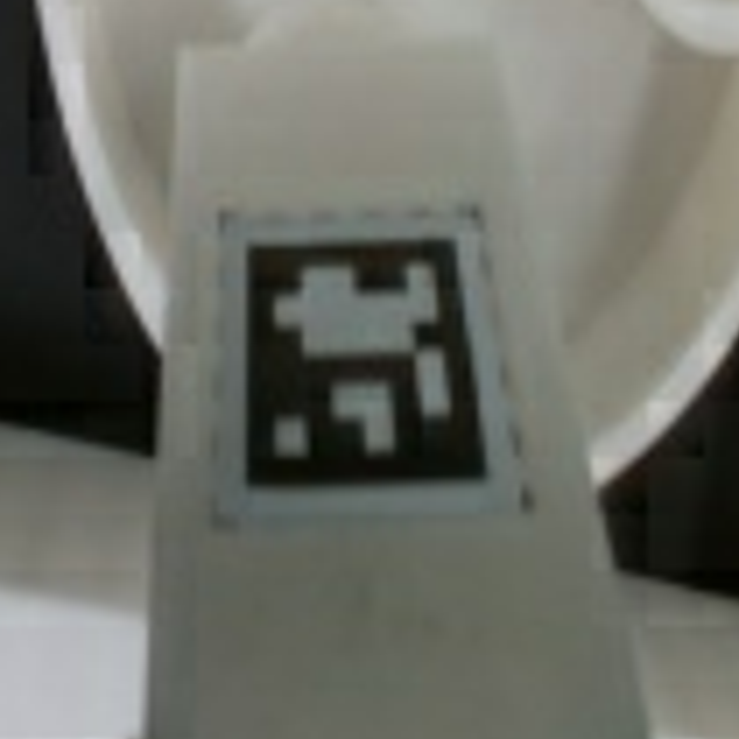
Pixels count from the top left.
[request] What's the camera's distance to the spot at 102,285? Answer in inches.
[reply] 6.4 inches.
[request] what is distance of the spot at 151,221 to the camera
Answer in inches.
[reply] 5.5 inches.
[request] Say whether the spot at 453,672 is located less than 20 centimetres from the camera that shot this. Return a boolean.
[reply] True
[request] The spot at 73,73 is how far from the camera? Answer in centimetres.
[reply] 13.2 centimetres.
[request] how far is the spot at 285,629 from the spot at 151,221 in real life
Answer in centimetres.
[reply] 7.3 centimetres.
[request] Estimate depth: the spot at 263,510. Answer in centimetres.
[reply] 7.7 centimetres.
